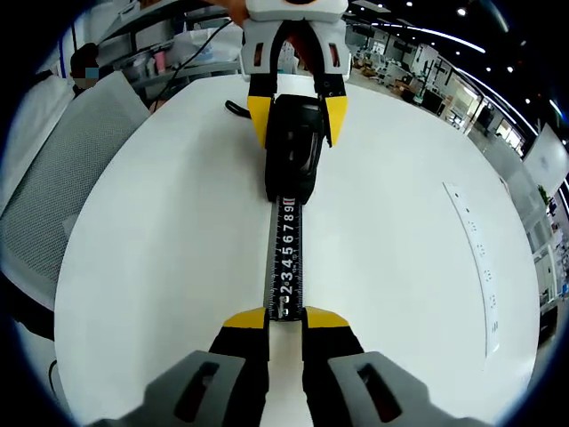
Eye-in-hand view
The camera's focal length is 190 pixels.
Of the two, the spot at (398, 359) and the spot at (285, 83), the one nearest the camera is the spot at (398, 359).
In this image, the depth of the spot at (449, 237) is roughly 0.178 m.
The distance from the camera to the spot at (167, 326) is 0.107 m.
